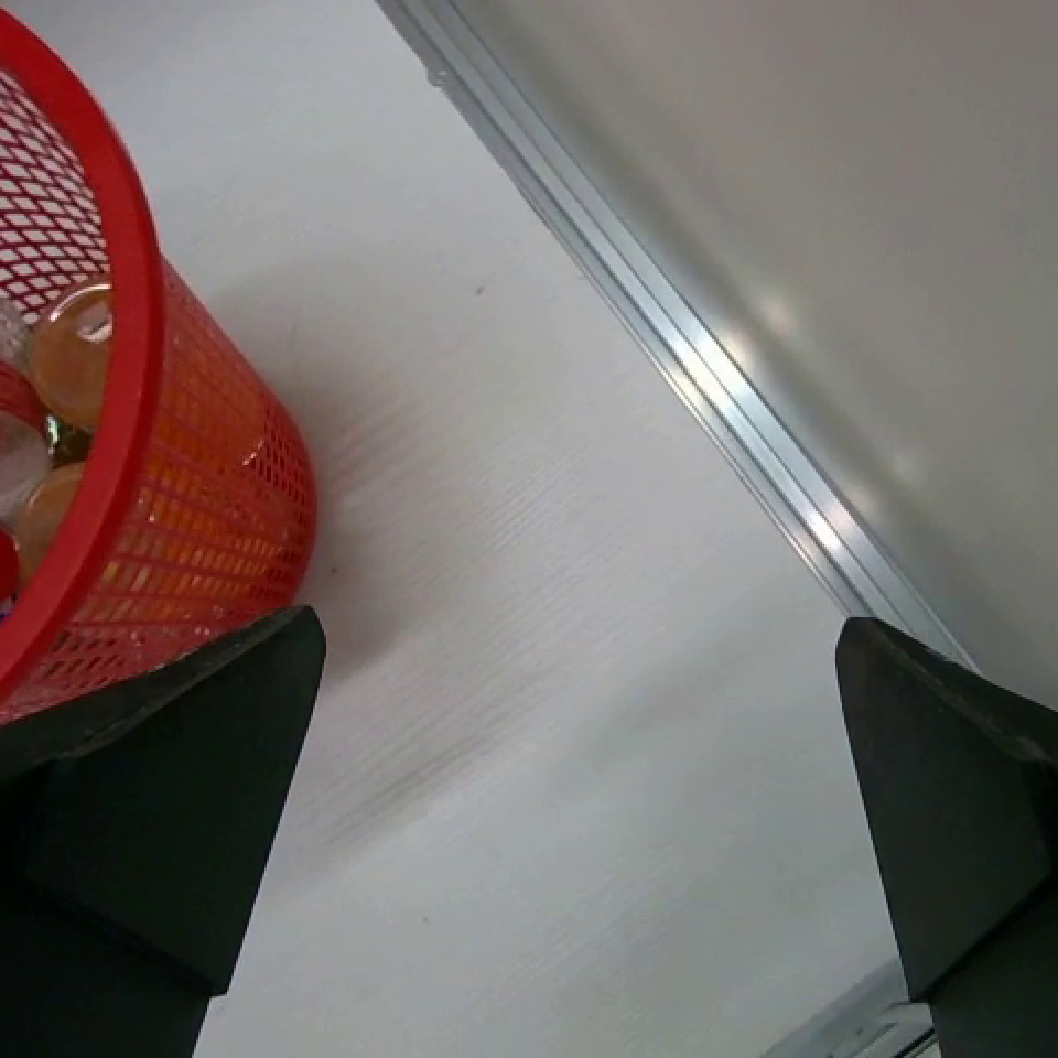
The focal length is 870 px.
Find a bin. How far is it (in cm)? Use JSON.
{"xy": [173, 508], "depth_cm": 27.8}
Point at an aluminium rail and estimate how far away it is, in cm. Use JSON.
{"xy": [790, 497], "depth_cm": 43.1}
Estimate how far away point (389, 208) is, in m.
0.467
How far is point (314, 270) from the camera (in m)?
0.463
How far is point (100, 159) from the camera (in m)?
0.244
